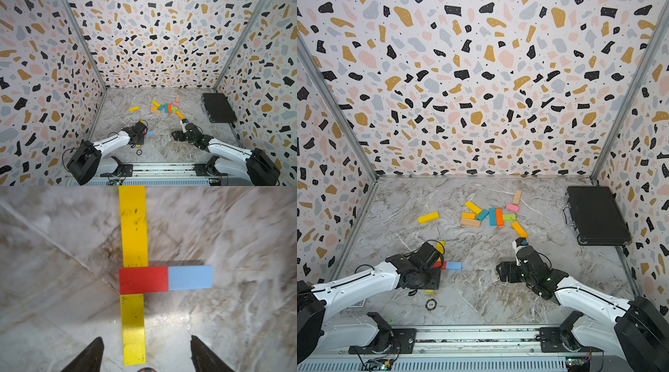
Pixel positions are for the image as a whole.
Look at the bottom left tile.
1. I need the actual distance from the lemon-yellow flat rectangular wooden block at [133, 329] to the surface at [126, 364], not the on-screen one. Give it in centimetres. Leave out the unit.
4.6
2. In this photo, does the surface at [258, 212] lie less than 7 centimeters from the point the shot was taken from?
nope
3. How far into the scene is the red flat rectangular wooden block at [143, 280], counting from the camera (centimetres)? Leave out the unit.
13.1
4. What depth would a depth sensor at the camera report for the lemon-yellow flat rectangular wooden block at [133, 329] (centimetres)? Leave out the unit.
13.6
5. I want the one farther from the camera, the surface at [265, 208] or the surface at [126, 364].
surface at [265, 208]
